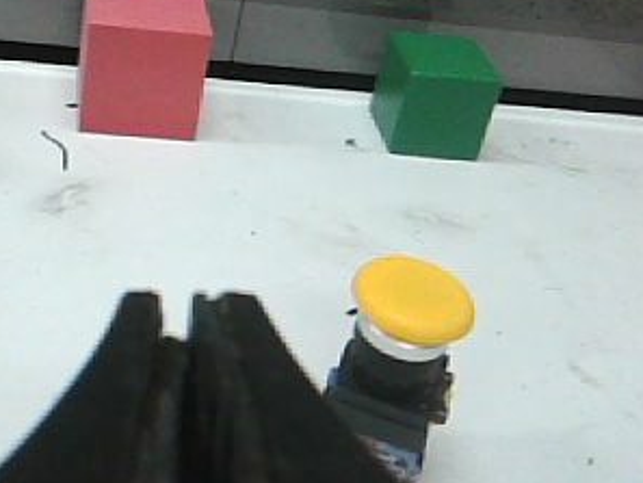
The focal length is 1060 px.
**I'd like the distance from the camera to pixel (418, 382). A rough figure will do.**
14 in

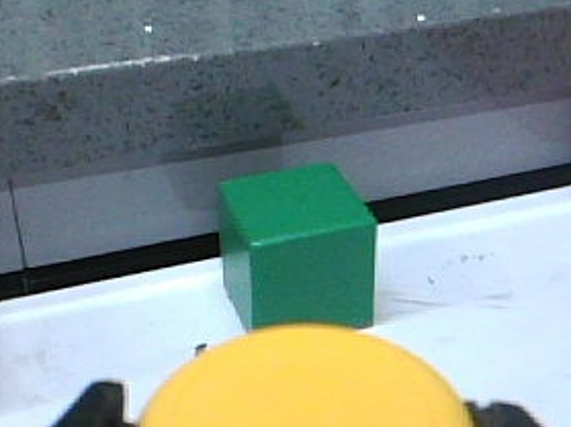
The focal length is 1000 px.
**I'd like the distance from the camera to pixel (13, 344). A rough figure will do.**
15 in

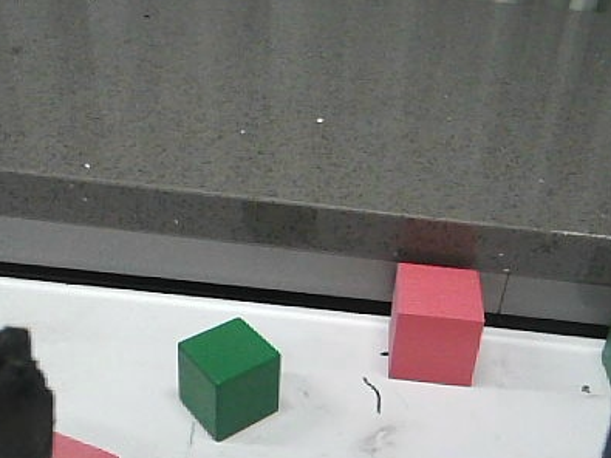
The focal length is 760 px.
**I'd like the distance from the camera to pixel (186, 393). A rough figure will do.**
20 in

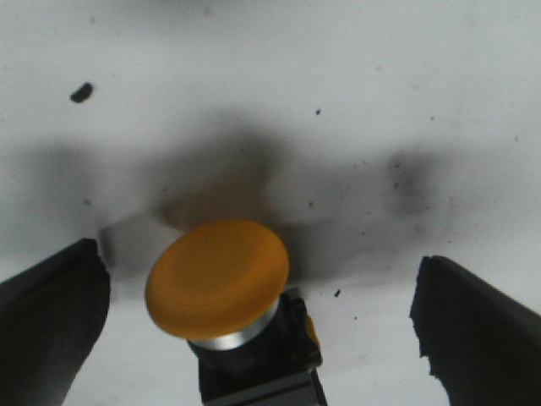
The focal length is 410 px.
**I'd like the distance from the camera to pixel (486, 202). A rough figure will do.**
5 in

